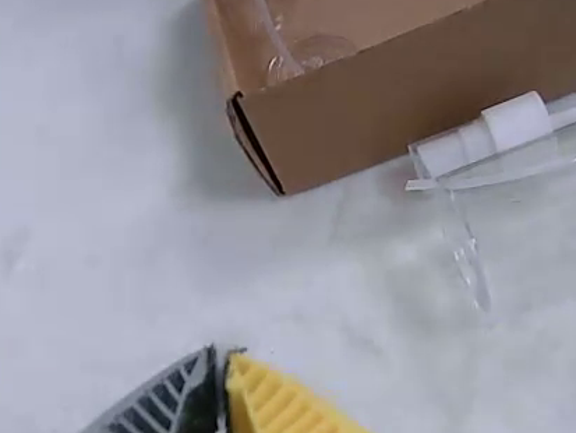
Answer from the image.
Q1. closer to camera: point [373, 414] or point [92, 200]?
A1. point [373, 414]

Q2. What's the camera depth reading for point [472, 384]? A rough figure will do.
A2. 8 inches

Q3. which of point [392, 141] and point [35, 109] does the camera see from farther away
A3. point [35, 109]

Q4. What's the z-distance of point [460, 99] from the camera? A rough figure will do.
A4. 10 inches

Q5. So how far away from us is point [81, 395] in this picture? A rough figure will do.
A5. 10 inches

